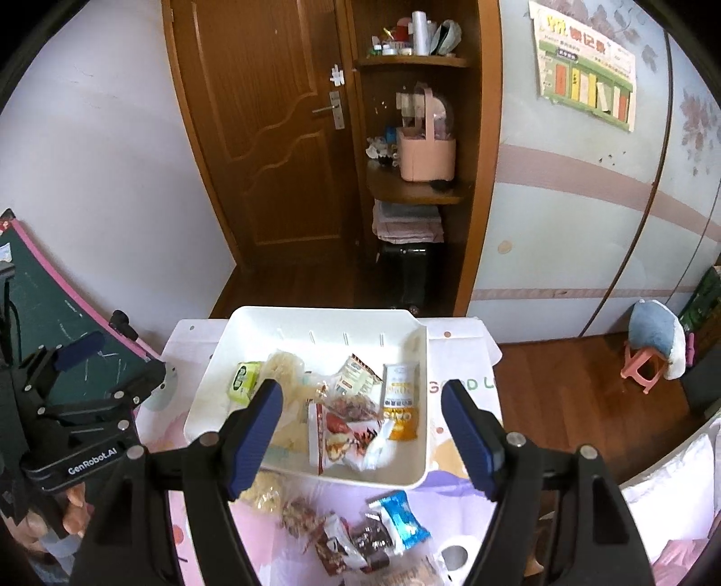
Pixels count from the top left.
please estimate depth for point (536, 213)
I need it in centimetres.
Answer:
about 67.9 centimetres
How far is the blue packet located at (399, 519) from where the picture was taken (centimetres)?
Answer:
about 25.7 centimetres
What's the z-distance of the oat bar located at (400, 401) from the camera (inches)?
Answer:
about 14.5 inches
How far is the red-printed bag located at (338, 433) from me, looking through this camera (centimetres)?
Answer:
about 30.2 centimetres
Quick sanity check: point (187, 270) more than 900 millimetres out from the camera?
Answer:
yep
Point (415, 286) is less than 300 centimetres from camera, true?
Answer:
yep
